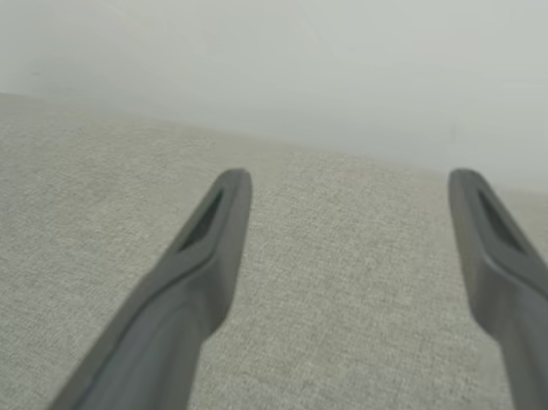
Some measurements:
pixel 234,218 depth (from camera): 9.6cm
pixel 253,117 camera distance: 65.4cm
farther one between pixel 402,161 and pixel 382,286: pixel 402,161
